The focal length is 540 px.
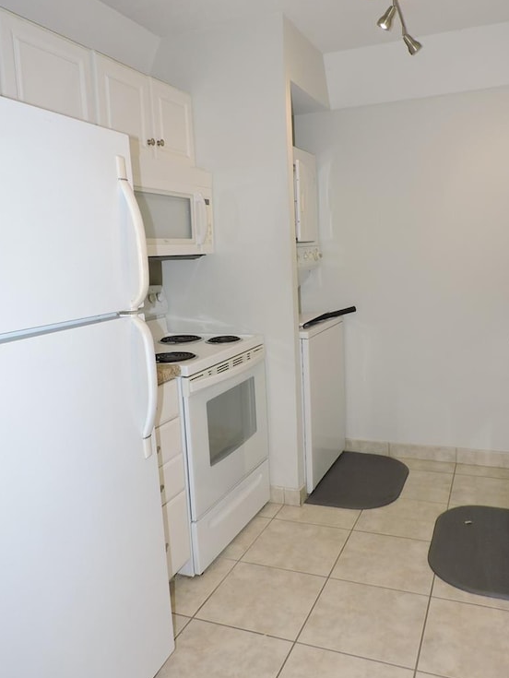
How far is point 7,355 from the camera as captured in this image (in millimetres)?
1182

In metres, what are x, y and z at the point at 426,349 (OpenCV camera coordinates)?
(1.07, 0.06, 3.36)

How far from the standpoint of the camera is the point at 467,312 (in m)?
3.22

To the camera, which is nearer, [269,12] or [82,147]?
[82,147]

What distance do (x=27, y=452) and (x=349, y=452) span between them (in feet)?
8.95

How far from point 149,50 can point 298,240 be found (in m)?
1.25

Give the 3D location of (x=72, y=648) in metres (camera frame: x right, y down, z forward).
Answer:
(-0.46, 0.78, 1.38)

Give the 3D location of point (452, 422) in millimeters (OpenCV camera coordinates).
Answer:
(1233, 523, 3364)

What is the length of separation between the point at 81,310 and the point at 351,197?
2.40 meters

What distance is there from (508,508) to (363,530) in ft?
2.62

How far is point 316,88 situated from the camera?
308 cm

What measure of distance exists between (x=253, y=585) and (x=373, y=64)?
9.39ft

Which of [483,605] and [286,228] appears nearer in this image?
[483,605]

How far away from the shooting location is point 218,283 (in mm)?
2943

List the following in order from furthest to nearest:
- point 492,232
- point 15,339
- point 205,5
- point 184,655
point 492,232, point 205,5, point 184,655, point 15,339

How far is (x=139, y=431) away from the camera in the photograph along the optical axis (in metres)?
1.62

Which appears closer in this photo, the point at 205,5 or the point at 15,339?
the point at 15,339

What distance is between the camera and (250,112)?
272 cm

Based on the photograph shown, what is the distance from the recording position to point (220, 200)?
2873 mm

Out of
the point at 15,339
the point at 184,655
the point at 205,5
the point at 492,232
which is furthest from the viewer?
the point at 492,232

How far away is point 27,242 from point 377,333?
260 cm

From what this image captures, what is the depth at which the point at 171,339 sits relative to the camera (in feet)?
9.45

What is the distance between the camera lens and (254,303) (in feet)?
9.46
